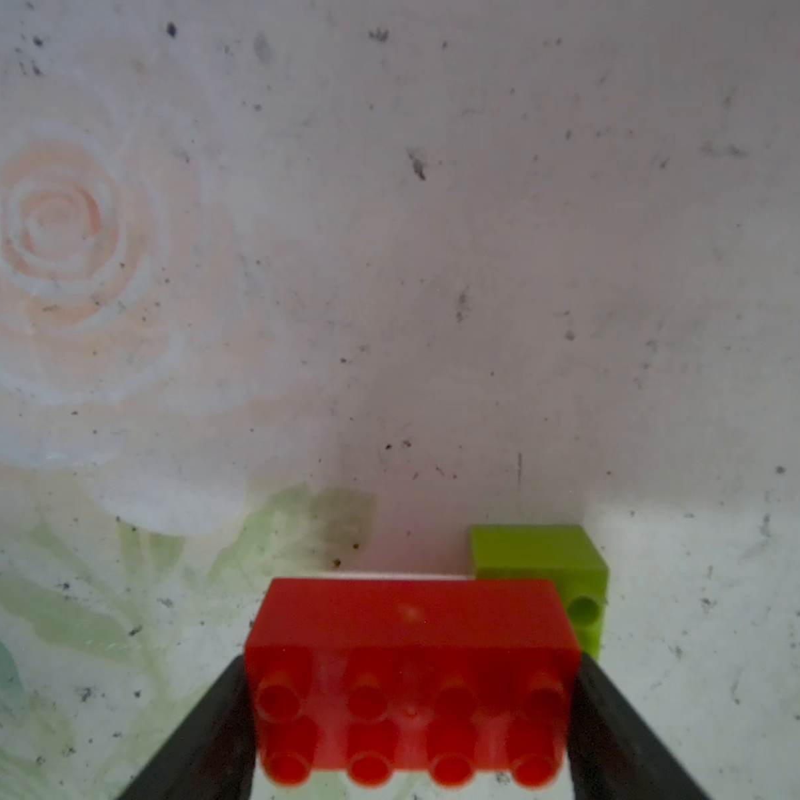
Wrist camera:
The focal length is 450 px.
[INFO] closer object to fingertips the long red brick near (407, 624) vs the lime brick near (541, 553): long red brick
